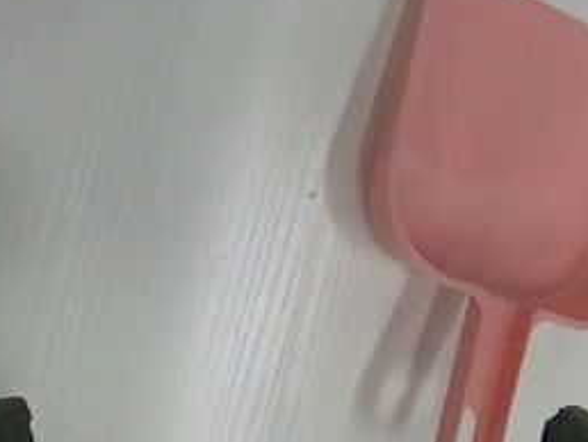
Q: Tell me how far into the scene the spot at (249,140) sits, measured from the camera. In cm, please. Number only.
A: 33.9
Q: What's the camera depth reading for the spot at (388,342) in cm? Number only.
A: 37.6
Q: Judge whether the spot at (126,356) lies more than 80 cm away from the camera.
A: no
